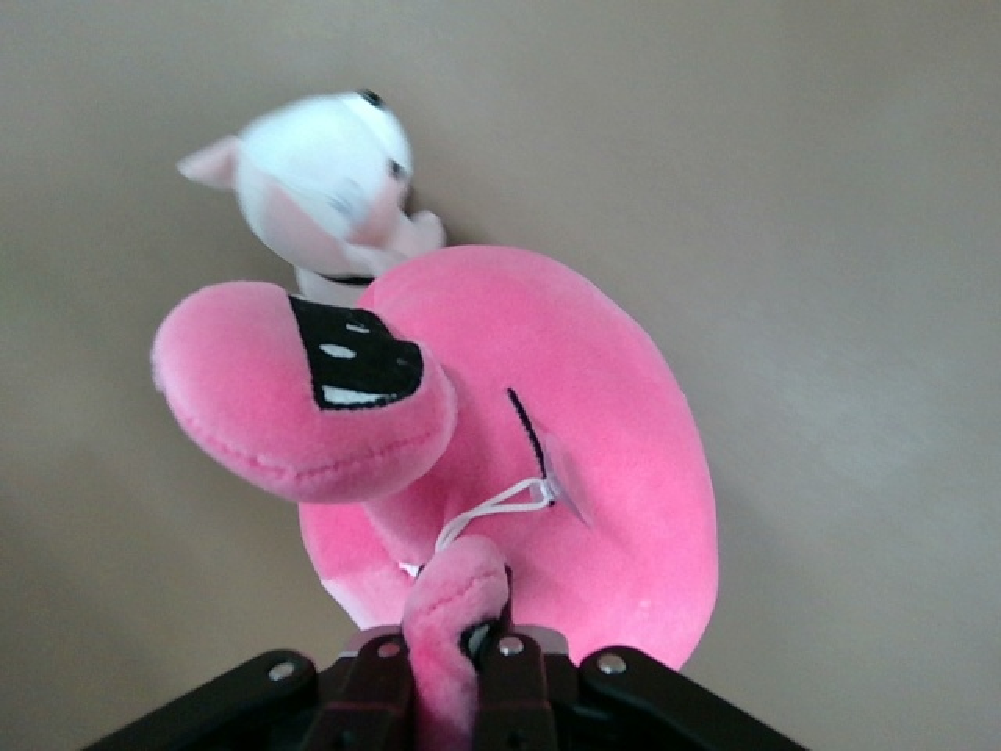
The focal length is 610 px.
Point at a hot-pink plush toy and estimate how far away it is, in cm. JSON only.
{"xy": [471, 423], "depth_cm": 16.7}
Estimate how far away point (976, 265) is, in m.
0.428
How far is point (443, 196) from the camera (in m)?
0.495
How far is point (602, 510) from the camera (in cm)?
16.9
